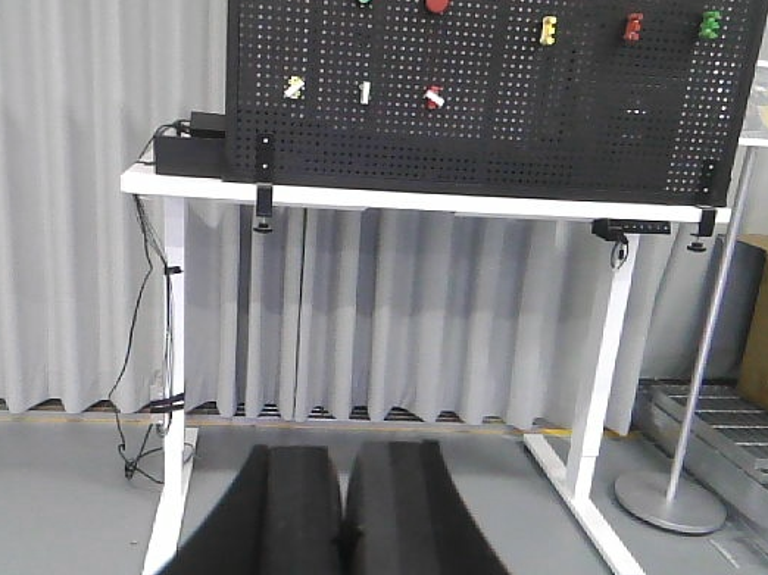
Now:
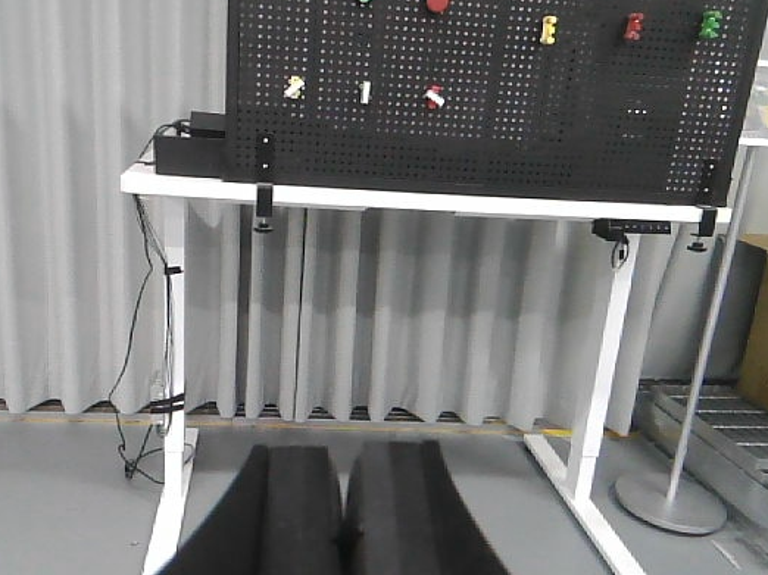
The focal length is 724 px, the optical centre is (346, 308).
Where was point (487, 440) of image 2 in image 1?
[487, 440]
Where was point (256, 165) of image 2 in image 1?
[256, 165]
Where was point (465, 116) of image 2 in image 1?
[465, 117]
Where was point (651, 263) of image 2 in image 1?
[650, 263]
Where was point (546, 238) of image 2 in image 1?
[546, 239]
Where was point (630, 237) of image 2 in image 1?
[629, 237]
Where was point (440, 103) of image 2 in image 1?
[440, 103]
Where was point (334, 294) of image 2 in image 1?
[334, 294]
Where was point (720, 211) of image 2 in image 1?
[719, 211]
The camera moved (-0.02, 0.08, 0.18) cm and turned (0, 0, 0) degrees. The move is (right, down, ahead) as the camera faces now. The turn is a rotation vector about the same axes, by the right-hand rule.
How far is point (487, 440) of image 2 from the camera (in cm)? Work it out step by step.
In image 1: (487, 440)
Lens distortion: small
Corrected for the turn = (487, 440) rotated by (0, 0, 0) degrees = (487, 440)
Parallax in x = 487 - 487 = 0 px, too small to triangulate
Depth ≈ 224.9 cm
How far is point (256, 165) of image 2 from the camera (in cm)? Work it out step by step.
In image 1: (256, 165)
Lens distortion: small
Corrected for the turn = (256, 165) rotated by (0, 0, 0) degrees = (256, 165)
Parallax in x = 256 - 256 = 0 px, too small to triangulate
Depth ≈ 130.9 cm
